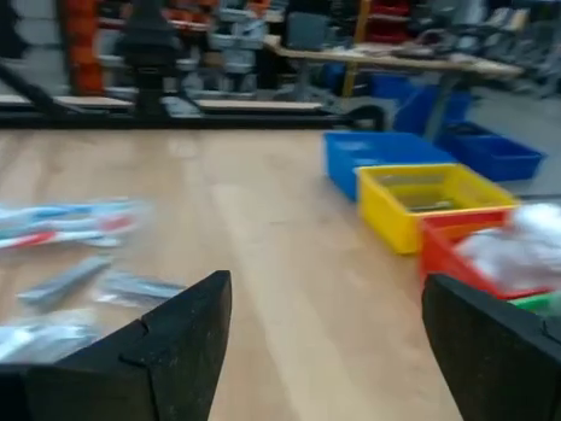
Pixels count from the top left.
1. For alignment with the yellow bin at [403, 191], is a rightward move of the end effector required?
Yes
2. Along the approach axis only, how far from the fingertips to the yellow bin? [cm] Number only.
37.4
